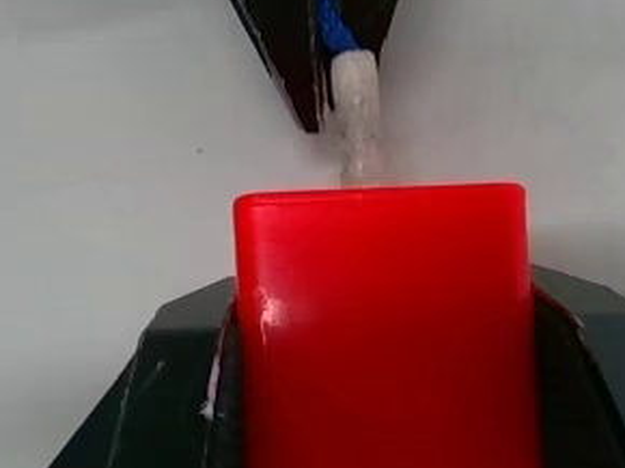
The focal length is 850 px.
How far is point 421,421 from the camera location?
8.0cm

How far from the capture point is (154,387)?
2.80 inches

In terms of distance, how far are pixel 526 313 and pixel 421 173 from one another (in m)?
0.032

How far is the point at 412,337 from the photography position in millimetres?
81

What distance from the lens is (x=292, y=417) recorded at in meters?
0.081

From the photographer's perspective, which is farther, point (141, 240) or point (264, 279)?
point (141, 240)

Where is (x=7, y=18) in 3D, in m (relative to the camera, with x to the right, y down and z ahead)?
(-0.043, -0.031, 0.119)

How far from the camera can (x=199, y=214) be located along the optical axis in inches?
4.34

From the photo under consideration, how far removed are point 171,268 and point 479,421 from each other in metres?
0.046

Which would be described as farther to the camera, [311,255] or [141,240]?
[141,240]

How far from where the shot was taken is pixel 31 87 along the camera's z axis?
0.381 ft

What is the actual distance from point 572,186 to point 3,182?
0.247ft

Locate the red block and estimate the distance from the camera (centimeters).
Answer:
(384,333), 8.1 centimeters

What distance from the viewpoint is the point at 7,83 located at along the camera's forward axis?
0.116 metres

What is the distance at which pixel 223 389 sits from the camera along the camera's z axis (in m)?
0.073

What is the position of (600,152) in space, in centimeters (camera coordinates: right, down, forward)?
(3.7, -1.1, 10.9)

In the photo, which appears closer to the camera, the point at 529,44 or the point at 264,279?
the point at 264,279

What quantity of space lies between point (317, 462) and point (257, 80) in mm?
54
